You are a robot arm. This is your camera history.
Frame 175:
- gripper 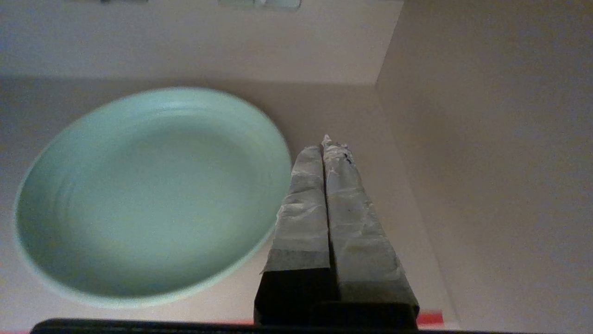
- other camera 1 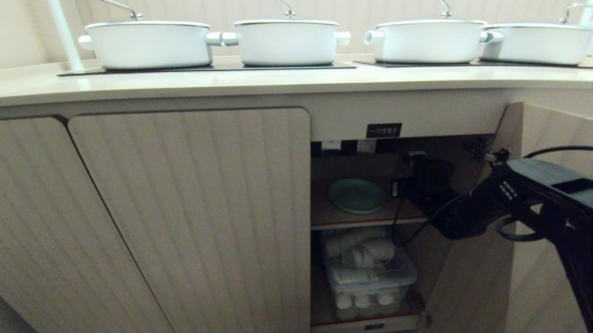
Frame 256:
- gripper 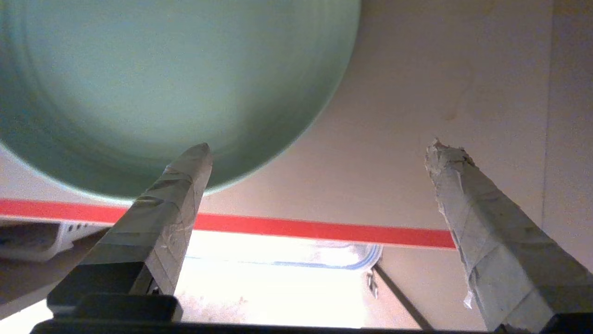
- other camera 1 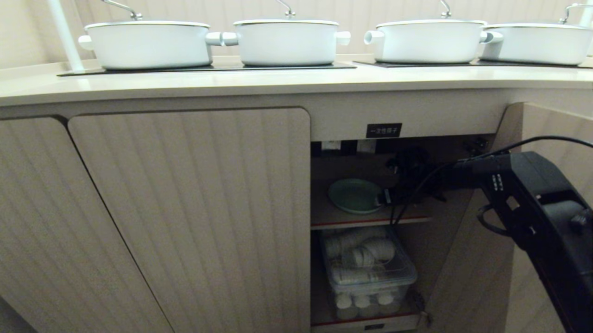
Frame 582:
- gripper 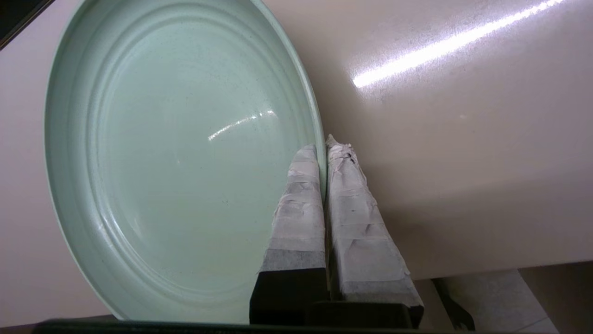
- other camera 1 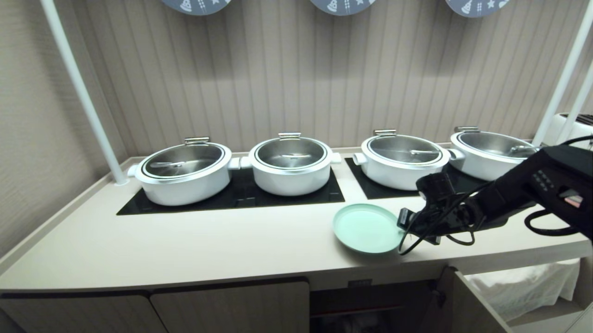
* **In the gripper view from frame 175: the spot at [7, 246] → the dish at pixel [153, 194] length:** 10.7 centimetres
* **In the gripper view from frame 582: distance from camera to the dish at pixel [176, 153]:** 19.4 centimetres
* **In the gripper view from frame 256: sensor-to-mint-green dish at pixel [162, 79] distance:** 16.6 centimetres
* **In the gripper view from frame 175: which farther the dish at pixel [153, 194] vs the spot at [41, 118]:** the spot at [41, 118]
